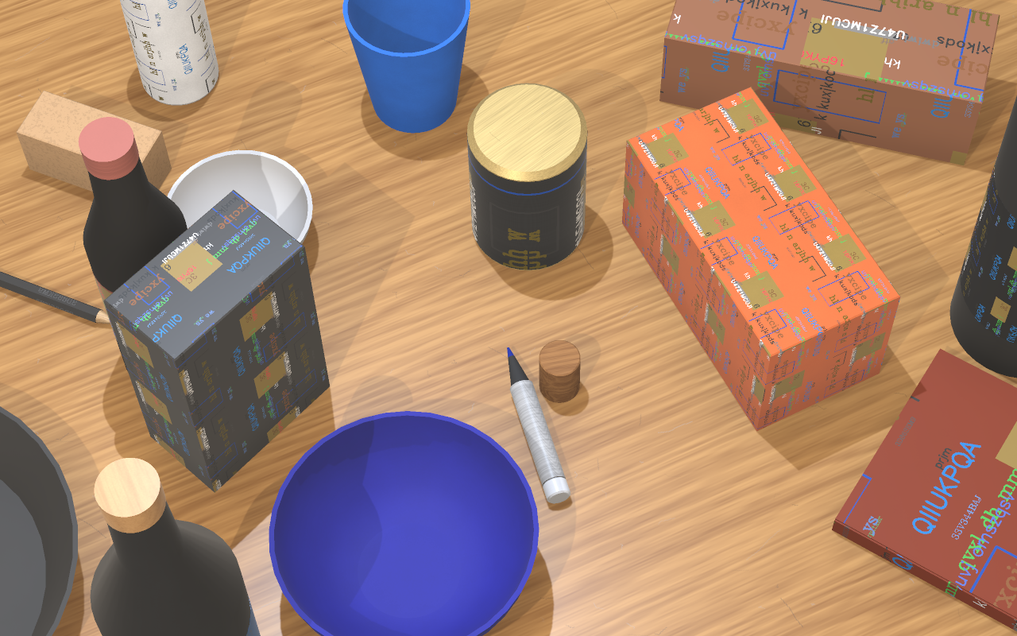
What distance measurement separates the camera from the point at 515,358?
4.351 feet

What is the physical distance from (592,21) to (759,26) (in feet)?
0.47

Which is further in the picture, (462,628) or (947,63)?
(947,63)

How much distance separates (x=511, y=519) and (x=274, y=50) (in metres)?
0.41

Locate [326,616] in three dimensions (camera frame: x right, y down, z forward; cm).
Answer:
(-10.6, 17.3, 122.5)

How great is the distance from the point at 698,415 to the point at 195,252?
0.34 metres

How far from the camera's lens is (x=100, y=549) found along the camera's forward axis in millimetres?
1273

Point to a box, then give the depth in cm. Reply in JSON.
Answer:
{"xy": [222, 339], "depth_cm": 117.8}

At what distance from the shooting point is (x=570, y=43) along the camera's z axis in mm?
1465

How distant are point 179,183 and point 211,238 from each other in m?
0.19

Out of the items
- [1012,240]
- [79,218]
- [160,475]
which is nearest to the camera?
[1012,240]

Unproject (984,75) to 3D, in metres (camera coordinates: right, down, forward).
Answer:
(0.306, -0.156, 1.358)

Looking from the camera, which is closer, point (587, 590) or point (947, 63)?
point (587, 590)

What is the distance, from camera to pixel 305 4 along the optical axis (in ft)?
4.88

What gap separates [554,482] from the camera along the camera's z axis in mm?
1275

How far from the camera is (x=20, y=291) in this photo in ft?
4.46

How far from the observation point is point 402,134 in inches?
56.20

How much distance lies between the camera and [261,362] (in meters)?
1.23
